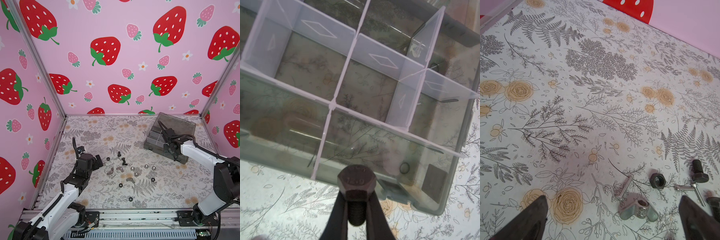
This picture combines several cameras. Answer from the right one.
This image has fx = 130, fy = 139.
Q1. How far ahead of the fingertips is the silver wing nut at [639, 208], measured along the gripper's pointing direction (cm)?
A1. Approx. 4.9 centimeters

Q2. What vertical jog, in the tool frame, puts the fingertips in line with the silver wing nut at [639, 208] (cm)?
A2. Down: 8.6 centimeters

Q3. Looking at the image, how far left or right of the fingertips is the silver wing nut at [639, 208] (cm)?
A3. Right: 3.2 centimeters

